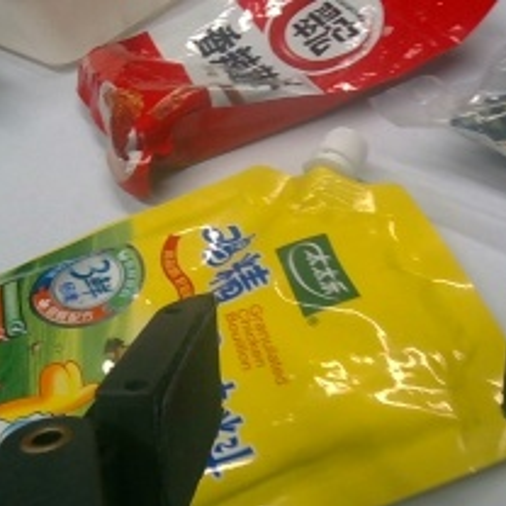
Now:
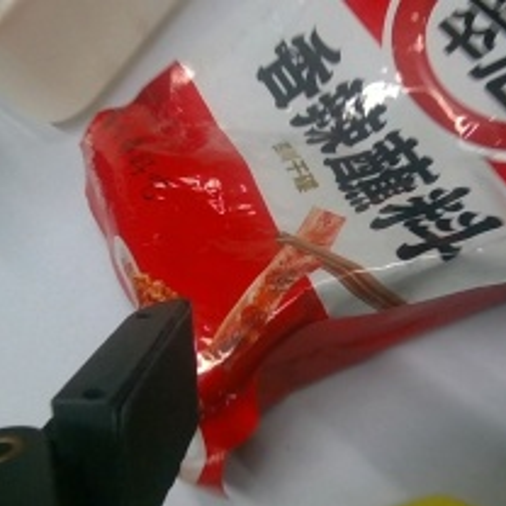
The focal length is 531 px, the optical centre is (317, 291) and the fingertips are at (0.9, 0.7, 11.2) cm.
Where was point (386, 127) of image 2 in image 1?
[259, 63]
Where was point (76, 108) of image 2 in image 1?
[74, 57]
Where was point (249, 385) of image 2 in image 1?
[167, 140]
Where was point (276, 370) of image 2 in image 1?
[183, 143]
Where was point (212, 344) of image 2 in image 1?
[152, 110]
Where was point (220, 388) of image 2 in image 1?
[153, 129]
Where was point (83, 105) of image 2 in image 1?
[79, 56]
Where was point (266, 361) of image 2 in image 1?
[178, 126]
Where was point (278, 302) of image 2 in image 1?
[188, 94]
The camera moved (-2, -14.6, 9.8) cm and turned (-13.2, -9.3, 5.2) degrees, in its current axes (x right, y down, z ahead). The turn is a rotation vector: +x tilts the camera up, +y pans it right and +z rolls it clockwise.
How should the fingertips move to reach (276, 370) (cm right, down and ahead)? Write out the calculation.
In image 1: (183, 143)
Lens distortion: small
Without the rotation = (183, 143) rotated by (13.2, 9.3, -5.2) degrees = (245, 17)
Parallax in y = 17 − 370 = -353 px
Pixels from centre = 17 − 291 = -274 px
Depth = (focal length × move down − pixels from centre × move ahead) / parallax = (531 × (-14.6) − (-274) × 9.8) / (-353) = (-7752.6 − (-2685.2)) / (-353) = -5067.4 / (-353) = 14.4 cm
Right of the camera = (x − centre x) × depth / focal length = (276 − 317) × 14.4 / 531 = -1.1 cm
Down from the camera = (y − centre y) × depth / focal length = (370 − 291) × 14.4 / 531 = 2.1 cm
Offset = (right, down, depth) − fingertips = (-1.1, 2.1, 14.4) − (0.9, 0.7, 11.2) = (-2.0, 1.4, 3.2) cm
Between the fingers? no
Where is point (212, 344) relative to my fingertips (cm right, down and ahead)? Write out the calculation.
In image 1: (152, 110)
Lens distortion: small
Without the rotation = (152, 110) rotated by (13.2, 9.3, -5.2) degrees = (208, -16)
Parallax in y = -16 − 344 = -360 px
Pixels from centre = -16 − 291 = -307 px
Depth = (focal length × move down − pixels from centre × move ahead) / parallax = (531 × (-14.6) − (-307) × 9.8) / (-360) = (-7752.6 − (-3008.6)) / (-360) = -4744 / (-360) = 13.2 cm
Right of the camera = (x − centre x) × depth / focal length = (212 − 317) × 13.2 / 531 = -2.6 cm
Down from the camera = (y − centre y) × depth / focal length = (344 − 291) × 13.2 / 531 = 1.3 cm
Offset = (right, down, depth) − fingertips = (-2.6, 1.3, 13.2) − (0.9, 0.7, 11.2) = (-3.5, 0.6, 2.0) cm
Between the fingers? no
